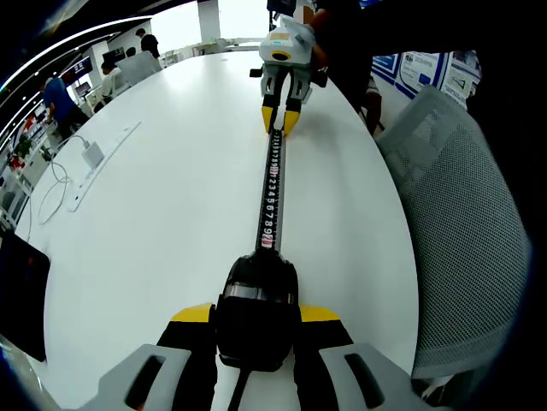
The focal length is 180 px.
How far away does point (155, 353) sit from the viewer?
0.049 meters

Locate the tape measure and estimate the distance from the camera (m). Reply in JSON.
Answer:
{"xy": [255, 286], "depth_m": 0.084}

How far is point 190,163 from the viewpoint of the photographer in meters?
0.263

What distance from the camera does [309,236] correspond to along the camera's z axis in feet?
0.655

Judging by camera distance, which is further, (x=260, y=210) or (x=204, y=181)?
(x=204, y=181)

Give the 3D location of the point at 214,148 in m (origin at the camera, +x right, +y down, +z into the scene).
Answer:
(-0.080, -0.113, 0.280)

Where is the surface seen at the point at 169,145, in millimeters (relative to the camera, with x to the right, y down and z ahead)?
(-178, -135, 293)

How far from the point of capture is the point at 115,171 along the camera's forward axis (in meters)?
0.263

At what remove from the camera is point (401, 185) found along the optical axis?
26.6 cm

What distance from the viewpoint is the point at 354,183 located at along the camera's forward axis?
0.245 m

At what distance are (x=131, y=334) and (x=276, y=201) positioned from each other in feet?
0.780

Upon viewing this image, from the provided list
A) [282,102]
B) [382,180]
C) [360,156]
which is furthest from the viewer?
[282,102]

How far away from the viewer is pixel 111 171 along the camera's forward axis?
265 mm

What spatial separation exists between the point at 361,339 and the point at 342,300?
0.052 meters

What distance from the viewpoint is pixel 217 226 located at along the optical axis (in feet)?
0.671

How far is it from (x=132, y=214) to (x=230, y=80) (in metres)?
0.570

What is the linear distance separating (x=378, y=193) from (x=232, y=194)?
217 millimetres

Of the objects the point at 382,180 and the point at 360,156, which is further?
the point at 360,156
